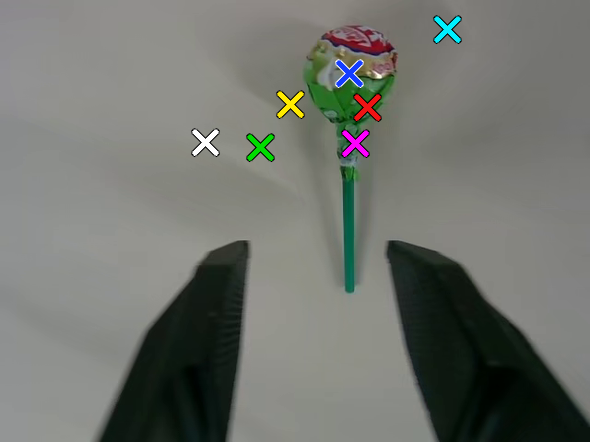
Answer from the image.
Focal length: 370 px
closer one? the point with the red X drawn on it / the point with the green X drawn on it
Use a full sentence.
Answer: Comparing the point with the red X drawn on it with the point with the green X drawn on it, the nearer to the camera is the point with the red X drawn on it.
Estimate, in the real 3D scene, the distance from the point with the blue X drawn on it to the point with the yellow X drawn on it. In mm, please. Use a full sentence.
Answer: Measured in 3D, the distance from the point with the blue X drawn on it to the point with the yellow X drawn on it is 28 millimeters.
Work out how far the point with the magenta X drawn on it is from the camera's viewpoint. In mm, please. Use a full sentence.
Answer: Along the camera's viewing axis, the point with the magenta X drawn on it is 125 millimeters out.
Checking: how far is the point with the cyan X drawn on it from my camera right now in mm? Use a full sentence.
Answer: By my estimate, the point with the cyan X drawn on it is 111 millimeters from the camera.
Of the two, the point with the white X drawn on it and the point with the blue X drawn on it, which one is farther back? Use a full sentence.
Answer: Depth comparison of the point with the white X drawn on it and the point with the blue X drawn on it: the farther is the point with the white X drawn on it.
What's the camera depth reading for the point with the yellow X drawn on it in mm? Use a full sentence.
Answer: Seen from the camera, the point with the yellow X drawn on it lies at a depth of 130 millimeters.
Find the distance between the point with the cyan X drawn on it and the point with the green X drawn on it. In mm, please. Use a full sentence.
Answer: The segment joining the point with the cyan X drawn on it and the point with the green X drawn on it has a length of 74 millimeters.
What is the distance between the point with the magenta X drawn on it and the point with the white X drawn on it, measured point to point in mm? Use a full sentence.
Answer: A string stretched from the point with the magenta X drawn on it to the point with the white X drawn on it would measure 59 millimeters.
